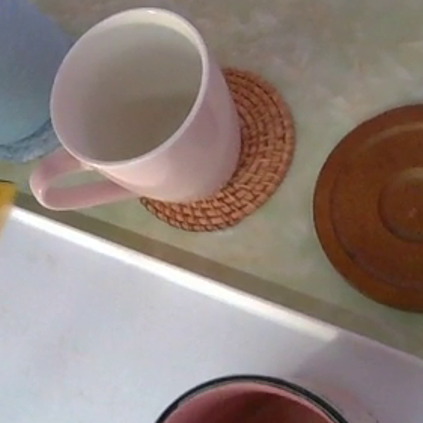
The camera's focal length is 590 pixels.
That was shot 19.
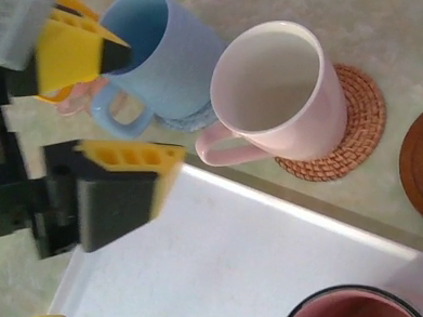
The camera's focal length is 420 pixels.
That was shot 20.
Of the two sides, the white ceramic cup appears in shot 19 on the left.
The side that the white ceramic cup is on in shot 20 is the right.
